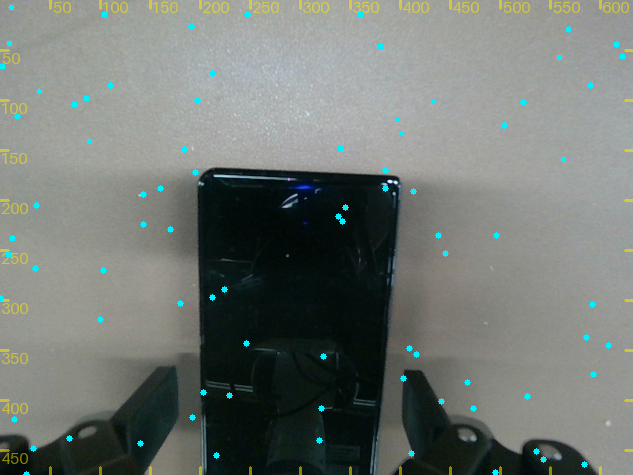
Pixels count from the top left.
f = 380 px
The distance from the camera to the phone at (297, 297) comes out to 14cm.
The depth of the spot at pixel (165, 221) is 14cm.
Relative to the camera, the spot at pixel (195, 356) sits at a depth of 15cm.
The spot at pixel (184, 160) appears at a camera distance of 14cm.
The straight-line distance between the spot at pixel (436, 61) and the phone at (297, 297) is 10cm.
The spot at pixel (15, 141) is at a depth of 13cm.
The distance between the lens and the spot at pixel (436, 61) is 13cm.
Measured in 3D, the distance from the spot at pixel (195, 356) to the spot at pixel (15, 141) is 10cm.
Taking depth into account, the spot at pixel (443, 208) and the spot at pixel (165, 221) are 10cm apart.
